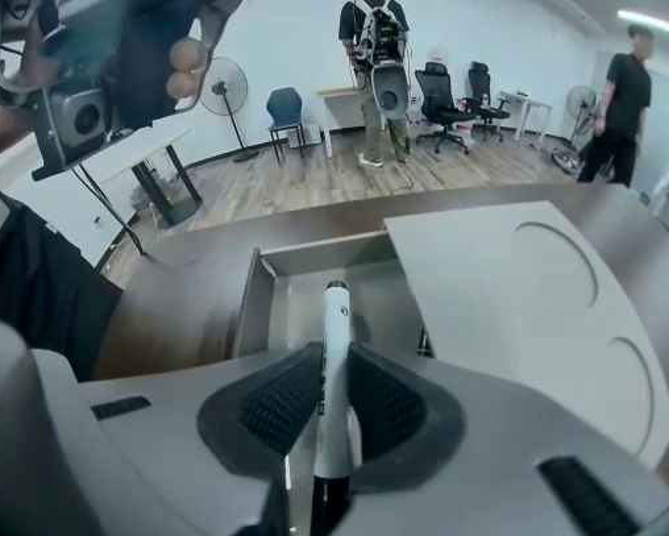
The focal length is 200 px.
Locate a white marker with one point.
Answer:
(335, 337)

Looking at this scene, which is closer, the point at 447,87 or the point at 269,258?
the point at 269,258

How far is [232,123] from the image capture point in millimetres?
2393

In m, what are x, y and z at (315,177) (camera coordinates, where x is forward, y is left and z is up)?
(1.891, 0.196, 0.923)

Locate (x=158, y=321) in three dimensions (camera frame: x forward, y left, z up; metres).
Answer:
(0.184, 0.201, -0.066)

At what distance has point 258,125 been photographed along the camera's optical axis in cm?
249.2

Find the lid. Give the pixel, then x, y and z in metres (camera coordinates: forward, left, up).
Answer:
[515, 299], at (0.098, -0.111, -0.022)

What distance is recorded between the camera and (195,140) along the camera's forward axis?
2488mm

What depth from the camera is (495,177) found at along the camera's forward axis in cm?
153.6

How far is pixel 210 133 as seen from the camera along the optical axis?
8.084 feet

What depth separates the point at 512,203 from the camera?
21.3 centimetres

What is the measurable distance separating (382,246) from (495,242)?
0.089 meters

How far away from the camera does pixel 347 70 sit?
76.13 inches

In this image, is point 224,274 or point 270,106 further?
point 270,106

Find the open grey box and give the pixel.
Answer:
(257,299)

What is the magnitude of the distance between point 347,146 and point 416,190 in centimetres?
131.0

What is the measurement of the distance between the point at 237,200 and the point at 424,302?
2151 millimetres

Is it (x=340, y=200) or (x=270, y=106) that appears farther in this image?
(x=270, y=106)

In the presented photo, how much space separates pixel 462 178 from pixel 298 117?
6.740 ft

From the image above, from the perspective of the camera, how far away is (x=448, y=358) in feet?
0.292
